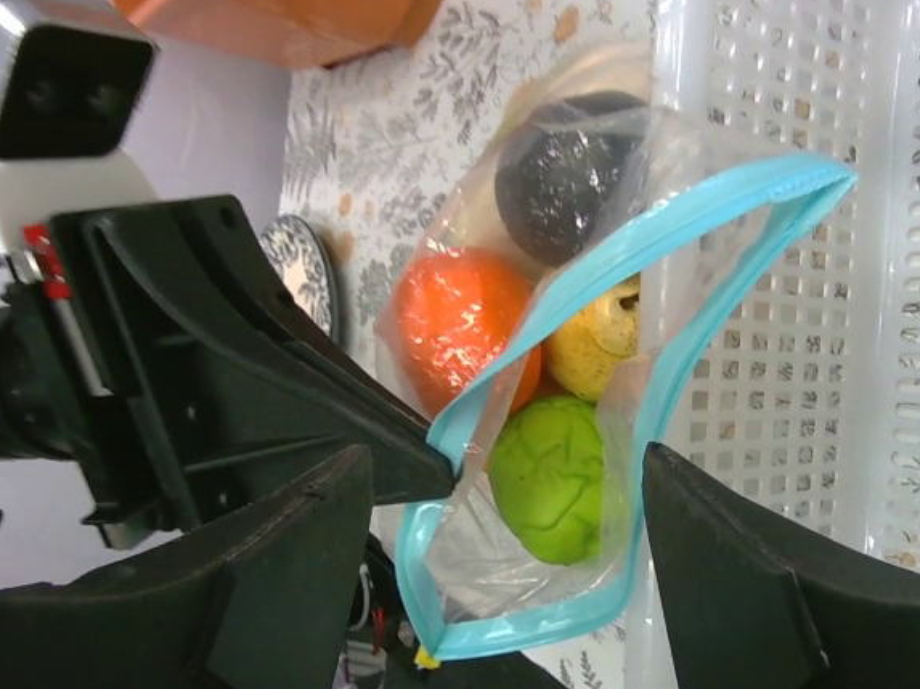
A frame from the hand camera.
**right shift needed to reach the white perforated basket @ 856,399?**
Yes.

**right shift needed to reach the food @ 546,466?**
Yes.

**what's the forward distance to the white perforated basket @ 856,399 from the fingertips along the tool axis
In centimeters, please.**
7.2

